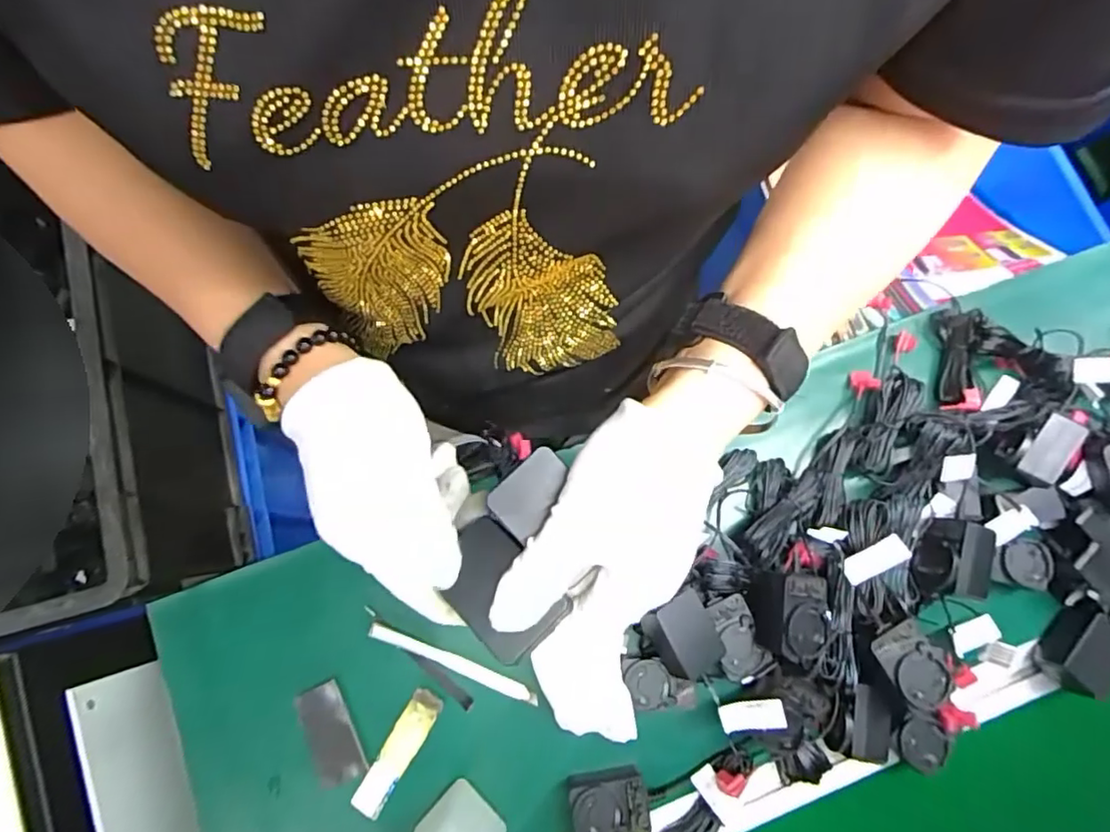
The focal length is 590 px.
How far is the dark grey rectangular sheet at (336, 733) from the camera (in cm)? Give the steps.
Edge pixels: (313, 687), (347, 783)
Physical size parallel to the image plane ≈ 7.9 cm
Size in pixels = √((347 - 313)² + (783 - 687)²) = 102 px
Depth = focal length × physical size / size in pixels = 590 × 7.9 / 102 = 45.7 cm
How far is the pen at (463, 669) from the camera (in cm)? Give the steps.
Edge pixels: (370, 627), (536, 698)
Physical size parallel to the image plane ≈ 14.5 cm
Size in pixels = √((536 - 370)² + (698 - 627)²) = 181 px
Depth = focal length × physical size / size in pixels = 590 × 14.5 / 181 = 47.3 cm
